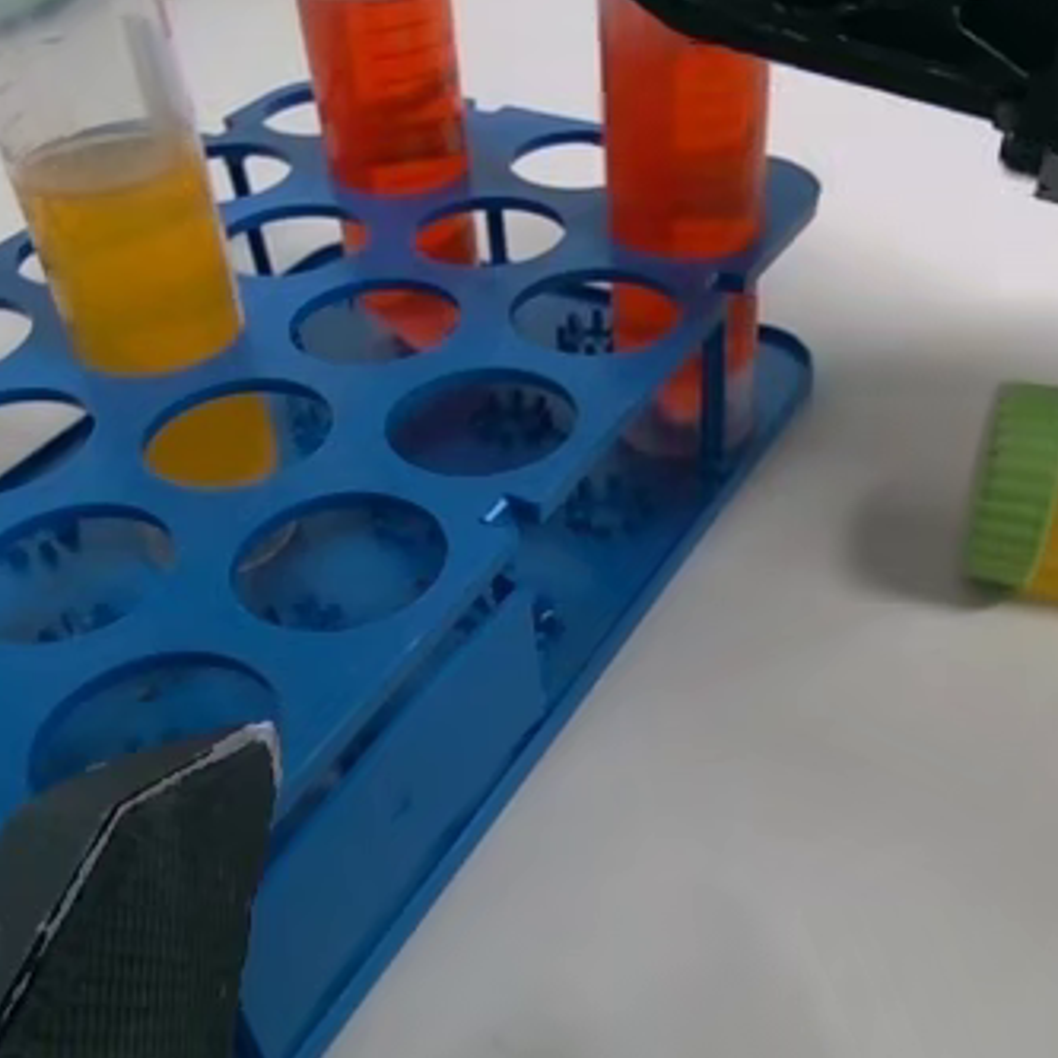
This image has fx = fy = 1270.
Input: If you covered the right half of this photo with your hand, would most of the green cap at column 1021, row 468 still be visible?
(a) no (b) yes
Output: a
Input: Hit the green cap at column 1021, row 468 from its right side, as seen in the image: would it move toward the picture's middle?
(a) no (b) yes
Output: b
